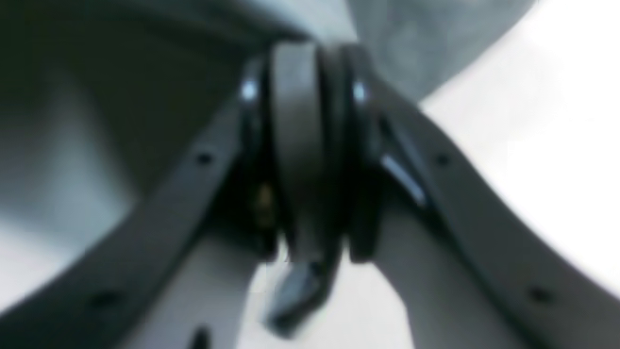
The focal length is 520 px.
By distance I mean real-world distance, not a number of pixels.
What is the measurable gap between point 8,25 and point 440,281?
0.679 feet

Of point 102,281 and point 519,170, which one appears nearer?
point 102,281

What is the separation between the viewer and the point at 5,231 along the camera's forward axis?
199 millimetres

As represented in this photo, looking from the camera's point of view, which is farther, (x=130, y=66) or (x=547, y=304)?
(x=130, y=66)

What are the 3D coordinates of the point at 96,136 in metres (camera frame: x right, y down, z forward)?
(-0.083, -0.015, 0.205)

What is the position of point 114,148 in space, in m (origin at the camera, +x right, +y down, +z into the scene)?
(-0.076, -0.011, 0.205)

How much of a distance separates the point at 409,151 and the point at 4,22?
19.5 cm

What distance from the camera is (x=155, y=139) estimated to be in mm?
205

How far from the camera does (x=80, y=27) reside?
0.679 ft

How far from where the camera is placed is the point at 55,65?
206mm

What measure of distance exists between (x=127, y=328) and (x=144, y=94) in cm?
16.6

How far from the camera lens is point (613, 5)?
0.259 m

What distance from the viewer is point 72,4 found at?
0.680 ft

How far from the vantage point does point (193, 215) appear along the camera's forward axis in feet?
0.237

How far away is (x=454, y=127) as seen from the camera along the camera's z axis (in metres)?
0.235

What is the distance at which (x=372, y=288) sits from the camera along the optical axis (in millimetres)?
219

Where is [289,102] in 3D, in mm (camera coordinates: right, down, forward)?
(-4, -14, 96)

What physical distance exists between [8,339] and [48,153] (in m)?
0.169

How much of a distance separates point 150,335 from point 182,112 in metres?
0.157

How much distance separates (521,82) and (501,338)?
0.700 ft

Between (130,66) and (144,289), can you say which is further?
(130,66)
